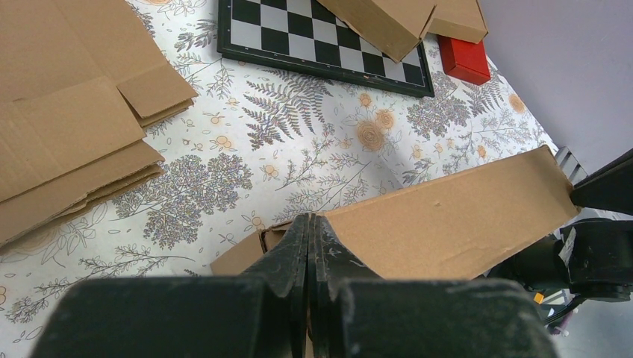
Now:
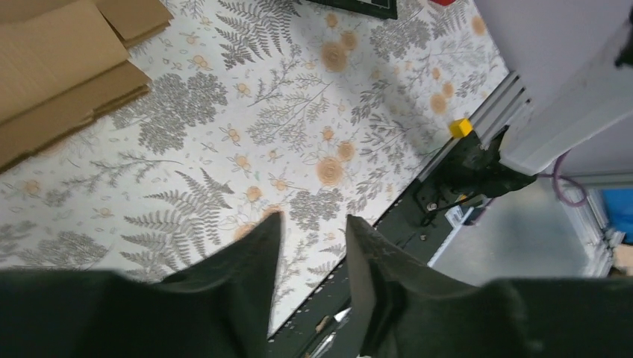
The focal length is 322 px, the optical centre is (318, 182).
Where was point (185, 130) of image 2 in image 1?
[201, 219]
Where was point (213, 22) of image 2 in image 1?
[241, 102]
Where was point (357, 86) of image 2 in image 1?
[397, 165]
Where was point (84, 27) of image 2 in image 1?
[98, 105]
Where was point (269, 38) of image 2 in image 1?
[300, 117]
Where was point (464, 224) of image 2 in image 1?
[550, 333]
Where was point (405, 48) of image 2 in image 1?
[445, 125]
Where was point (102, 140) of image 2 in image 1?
[100, 232]
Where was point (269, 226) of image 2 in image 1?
on the gripper
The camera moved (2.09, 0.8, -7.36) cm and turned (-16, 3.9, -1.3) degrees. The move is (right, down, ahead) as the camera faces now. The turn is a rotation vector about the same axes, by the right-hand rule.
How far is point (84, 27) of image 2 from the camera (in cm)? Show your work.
Same point in image 1: (98, 105)
Lens distortion: small
With the camera's turn undone = (98, 105) rotated by (16, -3.9, 1.3) degrees = (37, -14)
Shift in x = 37 - 84 = -47 px
Pixels from centre = 37 - 318 = -281 px
Depth = (focal length × move right - pixels from centre × move ahead) / shift = (322 × 2.09 - (-281) × (-7.36)) / (-47) = (672.98 - 2068.16) / (-47) = -1395.18 / (-47) = 29.7 cm
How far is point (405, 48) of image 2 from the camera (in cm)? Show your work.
Same point in image 1: (445, 125)
Lens distortion: small
With the camera's turn undone = (445, 125) rotated by (16, -3.9, 1.3) degrees = (433, 31)
Shift in x = 433 - 405 = 28 px
Pixels from centre = 433 - 318 = 115 px
Depth = (focal length × move right - pixels from centre × move ahead) / shift = (322 × 2.09 - 115 × (-7.36)) / 28 = (672.98 - (-846.4)) / 28 = 1519.38 / 28 = 54.3 cm
